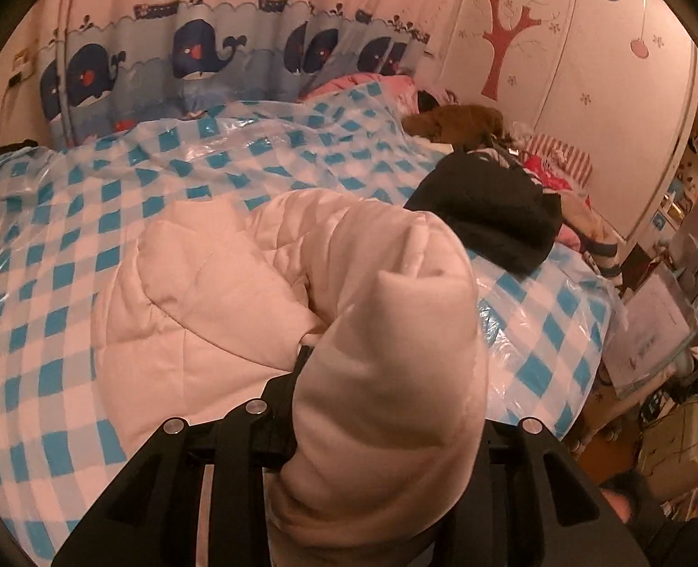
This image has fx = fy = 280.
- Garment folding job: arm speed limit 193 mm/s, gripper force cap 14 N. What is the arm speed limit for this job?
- 193 mm/s
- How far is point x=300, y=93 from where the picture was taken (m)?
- 0.964 m.
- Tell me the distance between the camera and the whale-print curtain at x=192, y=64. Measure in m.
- 0.584 m.
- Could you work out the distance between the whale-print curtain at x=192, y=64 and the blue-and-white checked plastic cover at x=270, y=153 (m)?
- 0.478 m.
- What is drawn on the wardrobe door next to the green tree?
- The tree on the pale door is red, not green, and small flower-like shapes are drawn near it.
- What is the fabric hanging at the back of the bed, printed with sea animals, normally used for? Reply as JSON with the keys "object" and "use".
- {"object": "curtain", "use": "covering a window or screening off a space"}
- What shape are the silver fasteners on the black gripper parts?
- The silver fasteners are round.
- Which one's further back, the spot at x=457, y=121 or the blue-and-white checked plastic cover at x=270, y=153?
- The spot at x=457, y=121.
